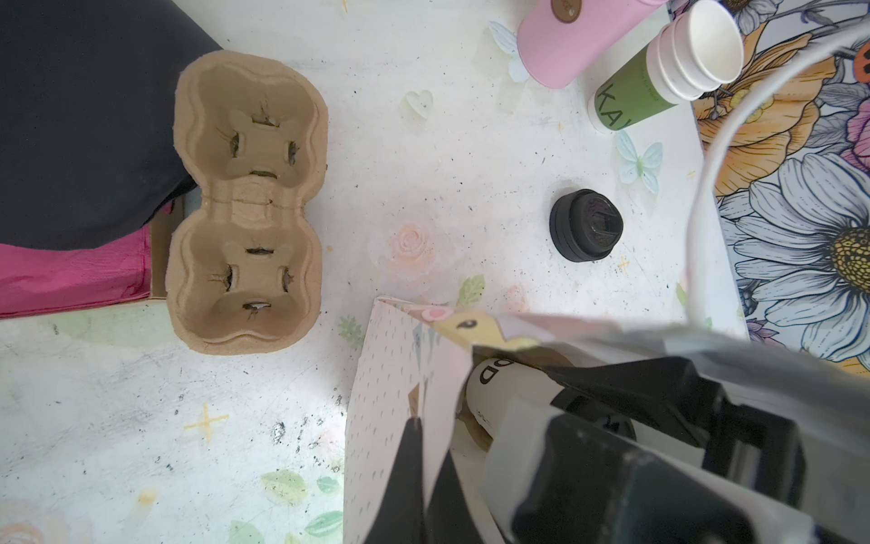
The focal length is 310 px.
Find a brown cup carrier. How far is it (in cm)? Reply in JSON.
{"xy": [246, 265], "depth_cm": 26.8}
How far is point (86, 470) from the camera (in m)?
0.239
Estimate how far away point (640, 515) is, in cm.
6.3
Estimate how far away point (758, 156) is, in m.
0.539
